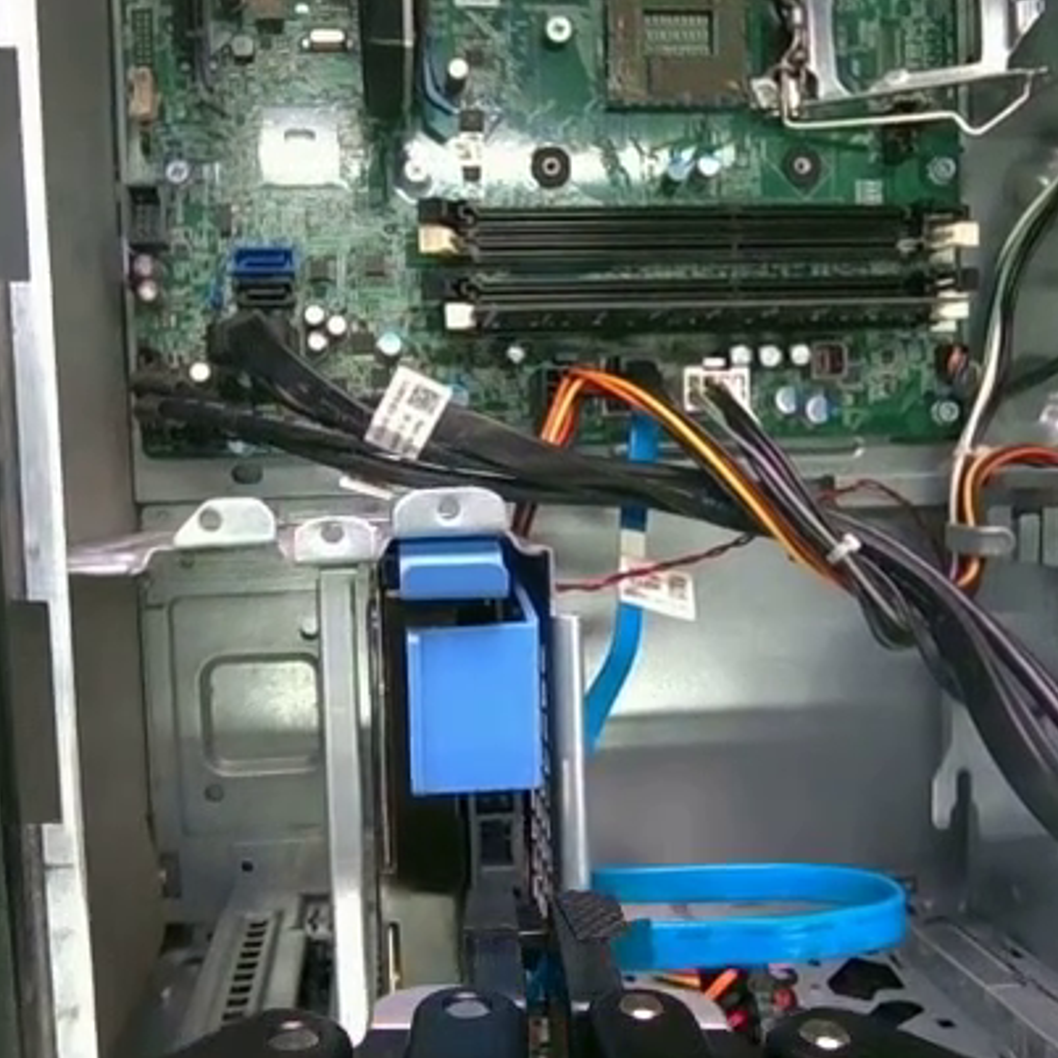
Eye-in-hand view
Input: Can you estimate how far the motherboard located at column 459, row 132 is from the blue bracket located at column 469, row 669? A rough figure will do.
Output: 19 cm
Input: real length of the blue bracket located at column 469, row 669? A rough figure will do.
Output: 4 cm
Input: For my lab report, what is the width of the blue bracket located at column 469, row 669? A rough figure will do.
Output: 2 cm
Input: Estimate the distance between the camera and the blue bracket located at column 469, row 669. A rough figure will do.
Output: 16 cm
